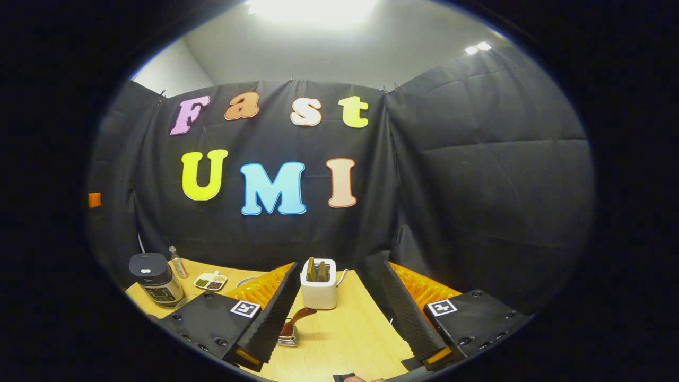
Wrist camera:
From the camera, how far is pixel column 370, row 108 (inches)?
Around 42.1 in.
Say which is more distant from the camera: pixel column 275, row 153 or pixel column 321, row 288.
Pixel column 275, row 153.
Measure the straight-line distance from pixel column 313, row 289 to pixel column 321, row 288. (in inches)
Around 1.1 in.
